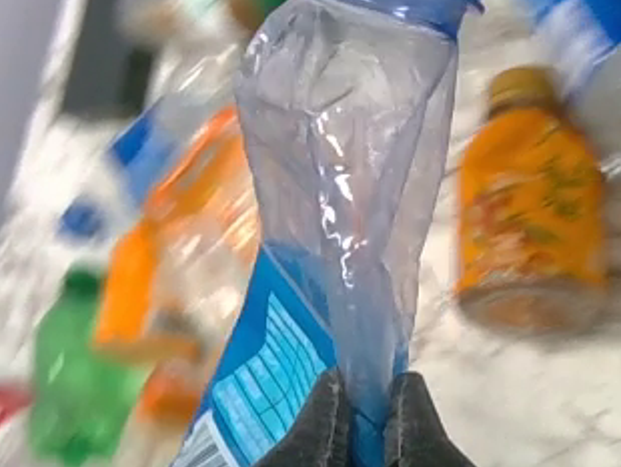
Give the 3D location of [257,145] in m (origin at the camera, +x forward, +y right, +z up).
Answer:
(0.140, -0.009, 0.015)

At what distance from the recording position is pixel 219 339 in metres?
0.45

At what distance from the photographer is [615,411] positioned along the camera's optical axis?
1.049ft

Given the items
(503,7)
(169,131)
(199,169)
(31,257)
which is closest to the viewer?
(503,7)

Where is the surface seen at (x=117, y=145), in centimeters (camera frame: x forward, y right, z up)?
(57.6, -13.3, 6.1)

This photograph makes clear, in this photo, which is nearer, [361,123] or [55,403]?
[361,123]

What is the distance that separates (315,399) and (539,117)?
0.24 m

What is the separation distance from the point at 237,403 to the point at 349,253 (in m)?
0.06

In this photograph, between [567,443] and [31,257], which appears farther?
[31,257]

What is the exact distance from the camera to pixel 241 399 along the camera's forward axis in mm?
178

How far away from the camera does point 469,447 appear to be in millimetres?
367

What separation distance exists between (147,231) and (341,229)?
394mm

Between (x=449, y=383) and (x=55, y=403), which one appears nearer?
(x=449, y=383)

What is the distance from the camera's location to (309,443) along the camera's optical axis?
0.10m

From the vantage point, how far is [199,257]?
471 mm

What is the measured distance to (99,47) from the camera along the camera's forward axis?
0.68m

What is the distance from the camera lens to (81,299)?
597mm

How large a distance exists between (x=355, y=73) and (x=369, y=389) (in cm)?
5.5

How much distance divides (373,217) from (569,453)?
23.9cm

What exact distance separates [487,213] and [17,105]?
65.0 cm

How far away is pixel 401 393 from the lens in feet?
0.41

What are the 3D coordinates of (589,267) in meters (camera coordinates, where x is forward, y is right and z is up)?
(0.302, 0.111, -0.013)

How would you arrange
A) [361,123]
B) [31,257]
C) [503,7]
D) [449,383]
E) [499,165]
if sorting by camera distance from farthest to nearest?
[31,257], [503,7], [449,383], [499,165], [361,123]
